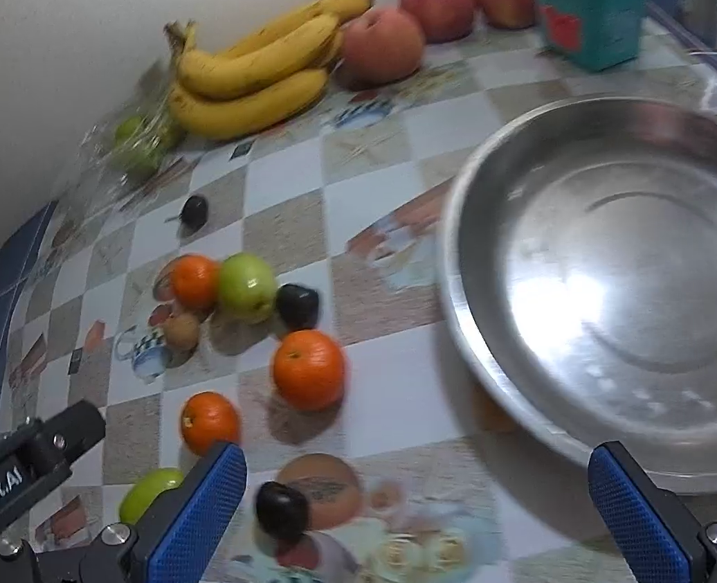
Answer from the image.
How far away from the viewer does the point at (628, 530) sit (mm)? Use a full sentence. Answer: The estimated depth of the point at (628, 530) from the camera is 67mm.
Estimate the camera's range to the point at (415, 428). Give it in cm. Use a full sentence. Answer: The point at (415, 428) is at a depth of 19.2cm.
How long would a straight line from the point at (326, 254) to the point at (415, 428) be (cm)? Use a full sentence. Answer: A string stretched from the point at (326, 254) to the point at (415, 428) would measure 12.1cm.
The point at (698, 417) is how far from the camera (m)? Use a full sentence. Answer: The z-distance from the camera to the point at (698, 417) is 0.141m.
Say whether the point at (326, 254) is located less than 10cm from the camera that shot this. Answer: no
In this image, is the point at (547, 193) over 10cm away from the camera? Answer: yes
